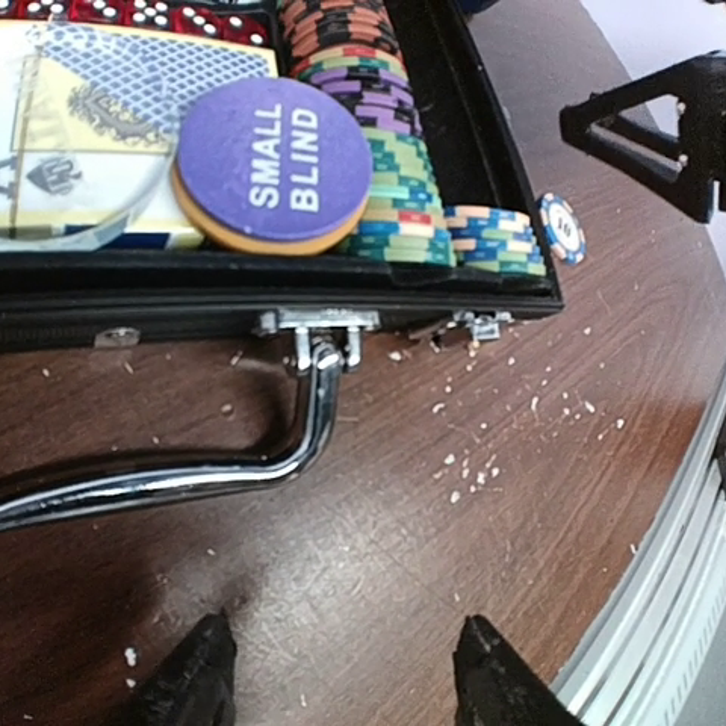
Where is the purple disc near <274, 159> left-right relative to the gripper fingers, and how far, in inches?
0.7 inches left
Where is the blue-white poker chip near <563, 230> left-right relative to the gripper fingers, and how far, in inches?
4.6 inches right
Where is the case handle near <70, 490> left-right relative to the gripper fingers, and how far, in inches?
2.4 inches left
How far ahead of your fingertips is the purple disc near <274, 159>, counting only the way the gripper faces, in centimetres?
~5.6 centimetres
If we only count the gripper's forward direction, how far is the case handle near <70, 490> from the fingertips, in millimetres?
~17 millimetres
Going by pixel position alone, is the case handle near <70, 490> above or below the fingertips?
Above
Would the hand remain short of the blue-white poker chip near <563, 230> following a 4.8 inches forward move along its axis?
Yes
